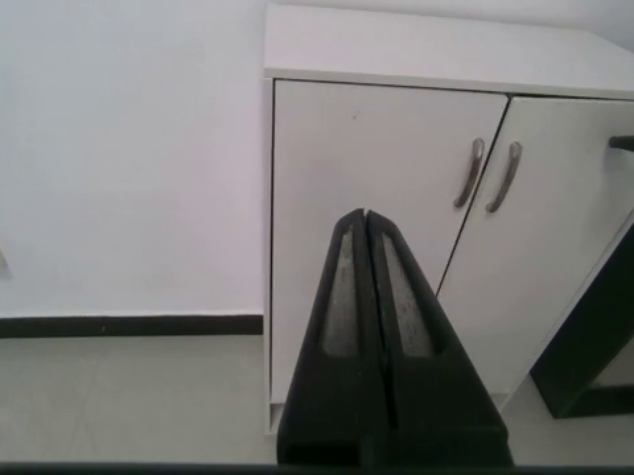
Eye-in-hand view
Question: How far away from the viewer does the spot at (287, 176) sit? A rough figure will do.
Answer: around 21 in

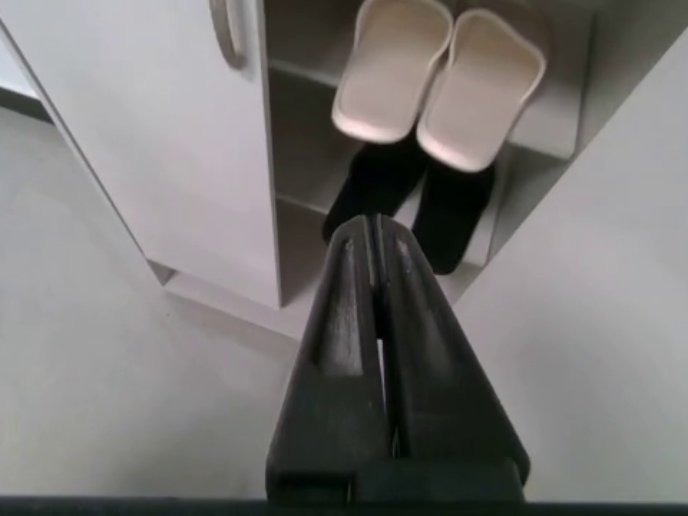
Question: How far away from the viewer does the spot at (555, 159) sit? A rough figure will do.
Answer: around 19 in

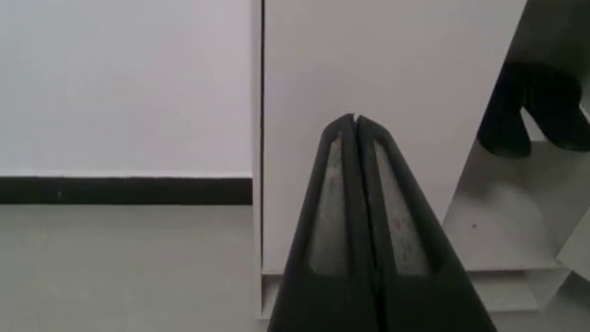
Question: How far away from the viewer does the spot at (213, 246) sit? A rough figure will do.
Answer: around 39 in

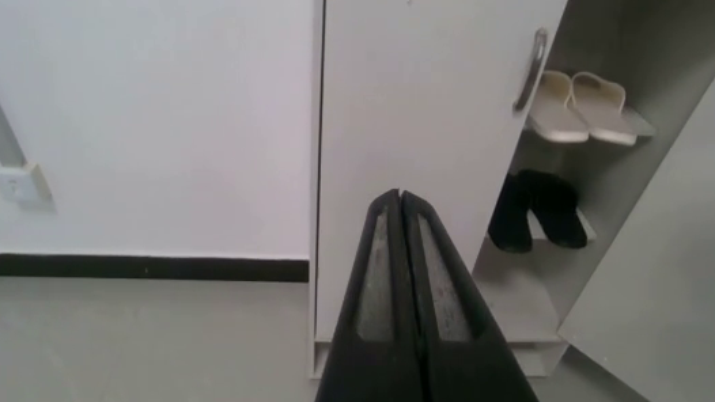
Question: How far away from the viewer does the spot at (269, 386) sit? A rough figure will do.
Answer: around 38 in

